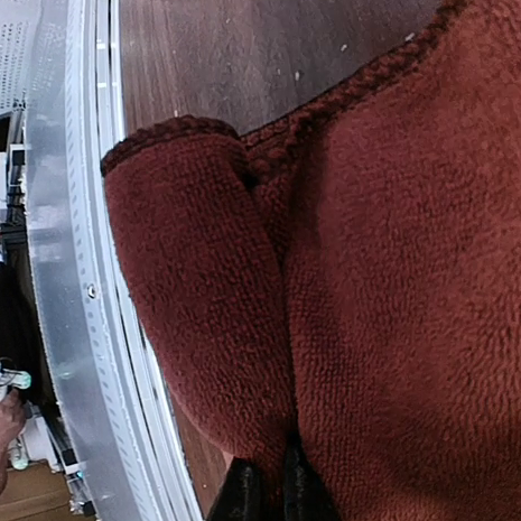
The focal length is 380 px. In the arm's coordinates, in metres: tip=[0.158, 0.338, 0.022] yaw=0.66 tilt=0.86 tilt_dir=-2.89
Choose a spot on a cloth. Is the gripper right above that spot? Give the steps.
Cloth: at (378, 275)
Where the gripper would land: (301, 446)
Gap right in the picture ≈ 0.023 m
Gap up in the picture ≈ 0.053 m
Picture right, in the arm's axes = (cos(yaw), sin(yaw)) = (cos(0.66), sin(0.66)) = (0.790, 0.613)
Picture up, in the arm's axes = (-sin(yaw), cos(yaw)) = (-0.613, 0.790)
Move = gap right × picture right + gap up × picture up = 0.023 × (0.790, 0.613) + 0.053 × (-0.613, 0.790) = (-0.014, 0.056) m
New position = tip + move = (0.158, 0.338) + (-0.014, 0.056) = (0.144, 0.394) m
Length of the move = √((-0.014)² + 0.056²) = 0.058 m
Lined up (within 0.02 m)? 0.058 ≥ 0.02, so no
